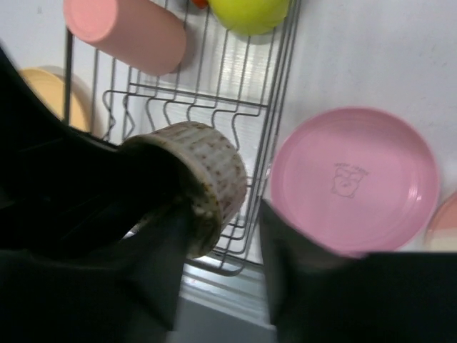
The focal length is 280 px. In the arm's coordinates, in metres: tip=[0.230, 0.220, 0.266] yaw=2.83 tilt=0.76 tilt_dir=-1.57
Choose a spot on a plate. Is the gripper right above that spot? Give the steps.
Plate: at (355, 174)
Spot straight below the gripper: (224, 204)
Gap right in the picture ~ 0.096 m
Gap up in the picture ~ -0.023 m (measured in the arm's xy plane; from this camera angle, the point appears above the landing spot)
Picture right, in the arm's axes = (cos(yaw), sin(yaw)) = (cos(2.83), sin(2.83)) = (-0.952, 0.307)
Picture up, in the arm's axes = (-sin(yaw), cos(yaw)) = (-0.307, -0.952)
Move = gap right * picture right + gap up * picture up = 0.096 * (-0.952, 0.307) + (-0.023) * (-0.307, -0.952) = (-0.084, 0.051) m
Goal = tip + move = (0.230, 0.220) + (-0.084, 0.051) = (0.146, 0.271) m
Distance to move = sqrt((-0.084)**2 + 0.051**2) = 0.098 m
Lined up (within 0.02 m)? 0.098 >= 0.02, so no
